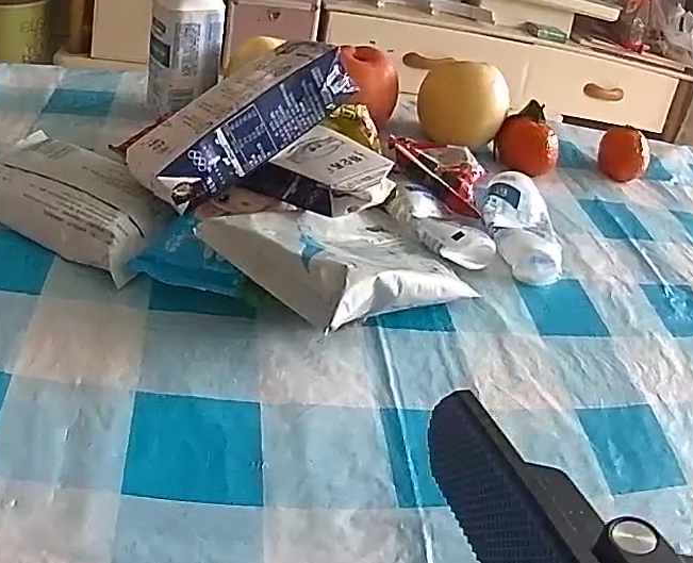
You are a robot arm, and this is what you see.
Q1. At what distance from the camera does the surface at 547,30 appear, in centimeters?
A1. That's 161 cm.

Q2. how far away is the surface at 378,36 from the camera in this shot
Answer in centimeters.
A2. The depth is 150 cm.

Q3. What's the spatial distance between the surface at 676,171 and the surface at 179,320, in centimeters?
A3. I'd say 57 cm.

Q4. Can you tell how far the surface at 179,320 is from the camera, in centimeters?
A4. Somewhere near 32 cm.

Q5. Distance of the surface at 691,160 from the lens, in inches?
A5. It's 27 in away.

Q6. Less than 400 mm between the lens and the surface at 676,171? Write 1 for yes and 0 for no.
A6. 0

